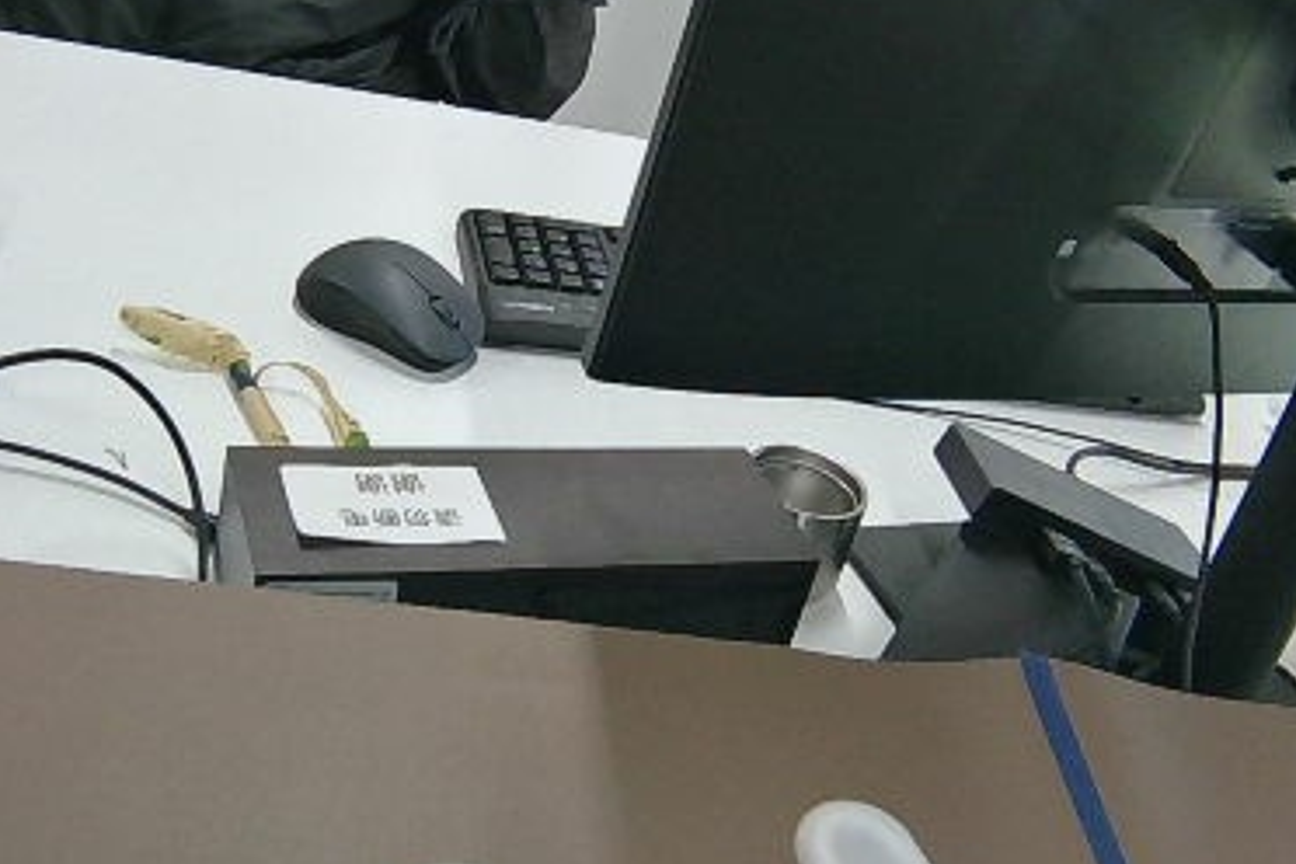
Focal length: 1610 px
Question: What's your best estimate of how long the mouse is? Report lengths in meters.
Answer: 0.099

